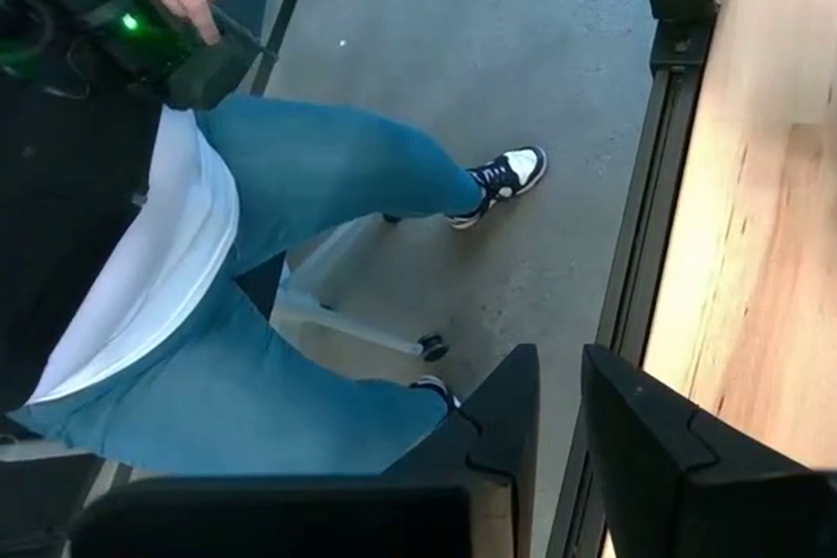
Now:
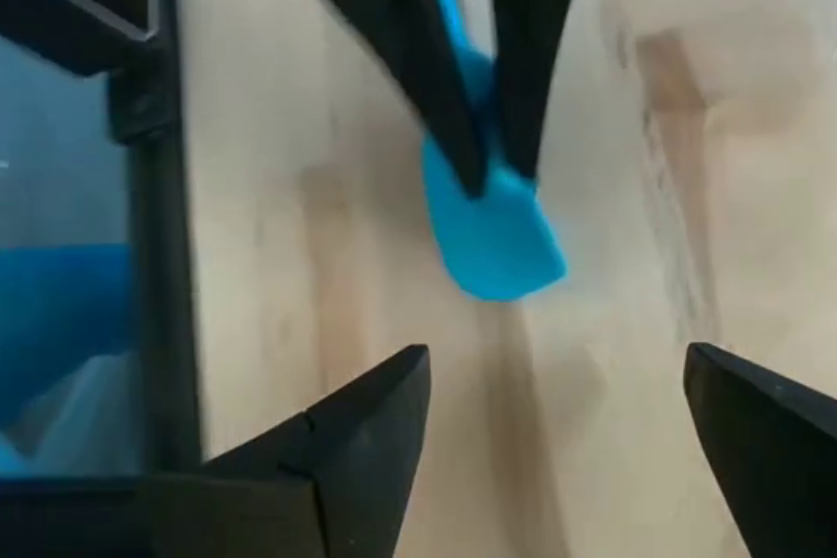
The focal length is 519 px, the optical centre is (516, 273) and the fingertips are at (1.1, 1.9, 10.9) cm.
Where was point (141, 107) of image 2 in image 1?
[682, 48]
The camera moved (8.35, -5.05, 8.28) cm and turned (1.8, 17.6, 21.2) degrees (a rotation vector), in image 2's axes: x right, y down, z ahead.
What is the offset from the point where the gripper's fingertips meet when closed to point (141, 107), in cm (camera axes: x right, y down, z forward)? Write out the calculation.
In image 1: (682, 48)
Lens distortion: small
Corrected for the turn = (682, 48) rotated by (-1.8, -17.6, -21.2) degrees = (435, 58)
Disparity in x = 435 - 141 = 294 px
Pixels from centre = 435 - 516 = -81 px
Depth = (focal length * move right - pixels from centre * move ahead) / disparity = (519 * 8.35 - (-81) * 8.28) / 294 = (4333.65 - (-670.68)) / 294 = 5004.33 / 294 = 17.0 cm
Right of the camera ≈ -12.5 cm
Down from the camera ≈ -5.5 cm
From the fingertips = (right, down, depth) - fingertips = (-12.5, -5.5, 17.0) - (1.1, 1.9, 10.9) = (-13.6, -7.4, 6.1) cm
If I closed now, would that point be between the fingertips? no
